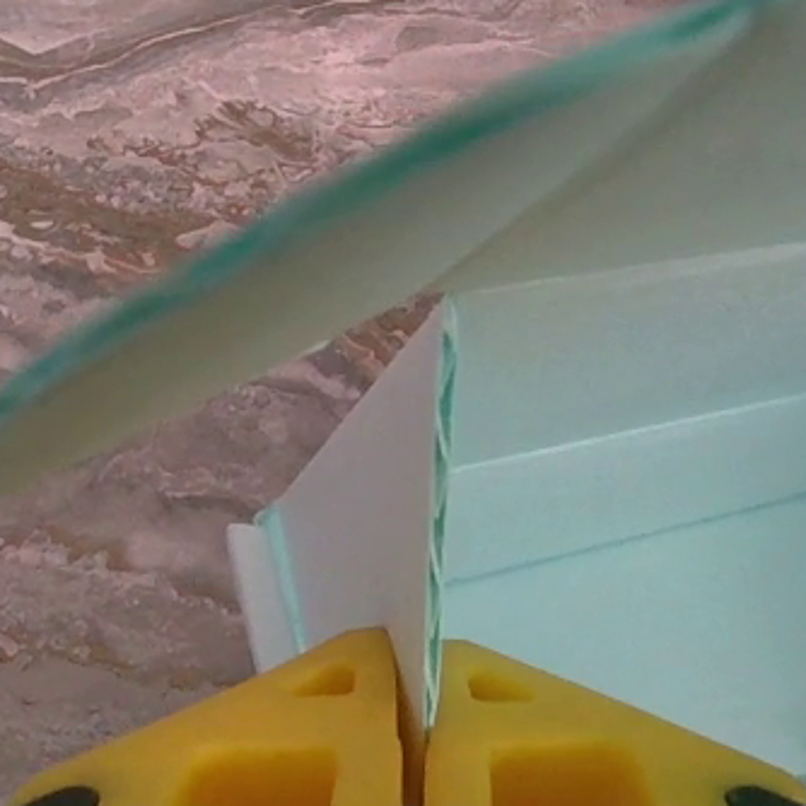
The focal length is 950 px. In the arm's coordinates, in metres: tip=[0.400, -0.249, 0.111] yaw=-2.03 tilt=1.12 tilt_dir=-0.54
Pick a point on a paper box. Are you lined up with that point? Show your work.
Paper box: at (756, 435)
Where the gripper would land if lowered vertically: (408, 697)
Error right in the picture ≈ 0.081 m
Error up in the picture ≈ 0.075 m
Picture right, in the arm's axes = (cos(yaw), sin(yaw)) = (cos(-2.03), sin(-2.03)) = (-0.443, -0.896)
Picture up, in the arm's axes = (-sin(yaw), cos(yaw)) = (0.896, -0.443)
Move = error right × picture right + error up × picture up = 0.081 × (-0.443, -0.896) + 0.075 × (0.896, -0.443) = (0.031, -0.106) m
New position = tip + move = (0.400, -0.249) + (0.031, -0.106) = (0.431, -0.355) m
Distance to move = √(0.031² + (-0.106)²) = 0.110 m
Lined up (within 0.02 m)? 0.110 ≥ 0.02, so no
